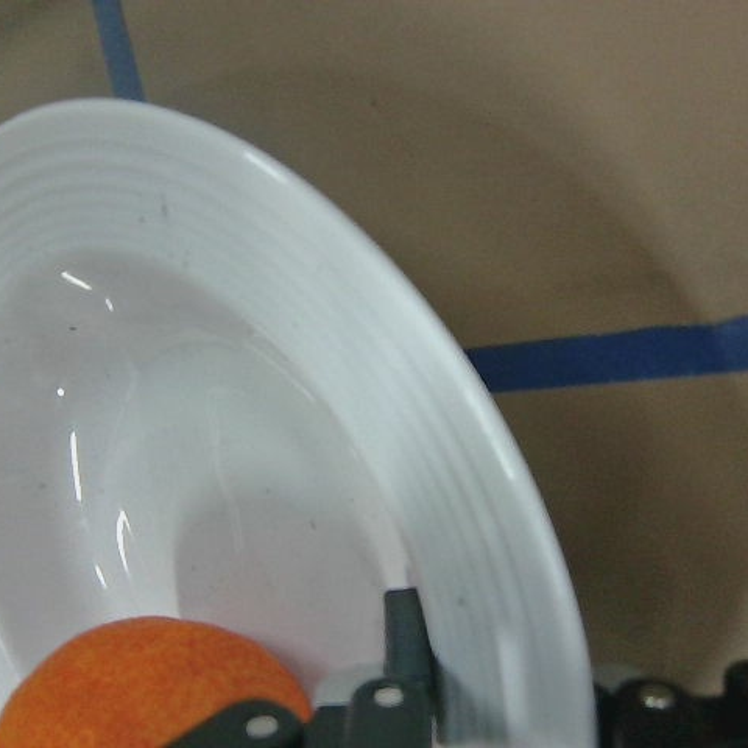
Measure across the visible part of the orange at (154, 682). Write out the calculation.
Actual span ≈ 6.5 cm
Edges: (22, 682), (298, 682)
Span in pixels = 298 − 22 = 276 px
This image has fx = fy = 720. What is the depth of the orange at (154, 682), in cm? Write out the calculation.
Distance = focal length × actual span ÷ span in pixels = 720 × 6.5 ÷ 276 = 17.0 cm
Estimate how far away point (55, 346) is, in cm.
18.8
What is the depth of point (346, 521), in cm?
16.9
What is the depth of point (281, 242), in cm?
12.4
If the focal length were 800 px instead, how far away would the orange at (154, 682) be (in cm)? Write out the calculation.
Distance = focal length × actual span ÷ span in pixels = 800 × 6.5 ÷ 276 = 18.8 cm
